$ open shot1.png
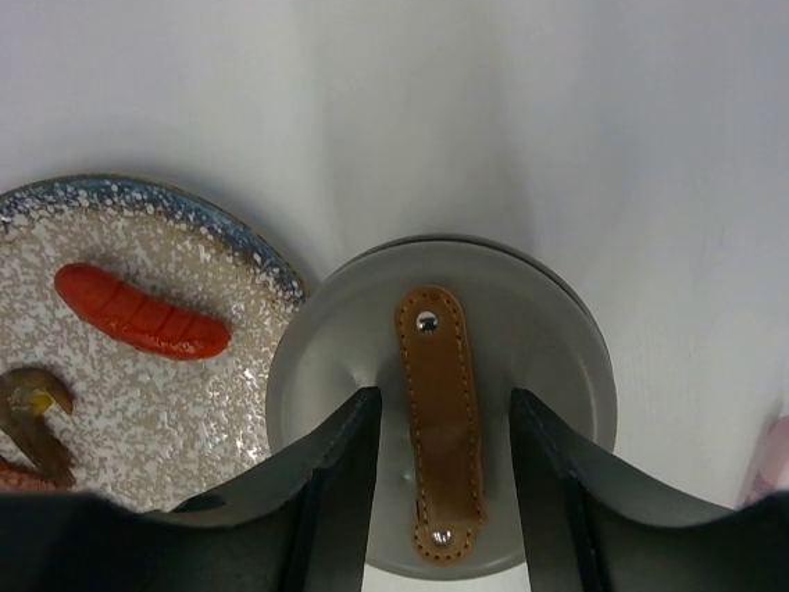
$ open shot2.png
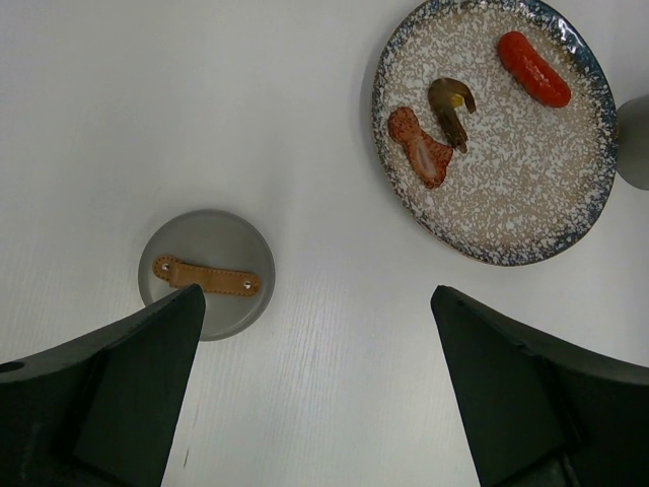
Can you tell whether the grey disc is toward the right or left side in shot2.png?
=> left
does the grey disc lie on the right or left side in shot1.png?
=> right
